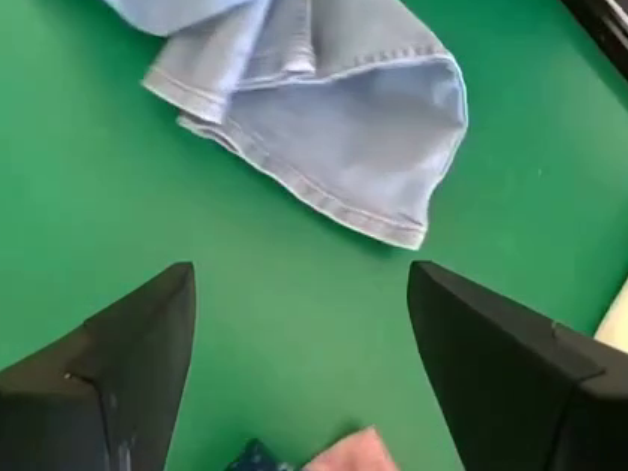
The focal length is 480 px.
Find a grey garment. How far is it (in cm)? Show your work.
Location: (344, 100)
Edge pixels: (223, 15), (451, 158)
Apparent size = √((451 − 223)² + (158 − 15)²) = 269 px
Real size ≈ 21.5 cm
Depth = focal length × real size / apparent size = 480 × 21.5 / 269 = 38.4 cm
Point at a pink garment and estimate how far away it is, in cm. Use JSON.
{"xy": [358, 446], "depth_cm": 33.3}
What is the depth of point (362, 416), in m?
0.35
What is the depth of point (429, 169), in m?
0.40
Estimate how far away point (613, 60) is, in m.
0.47
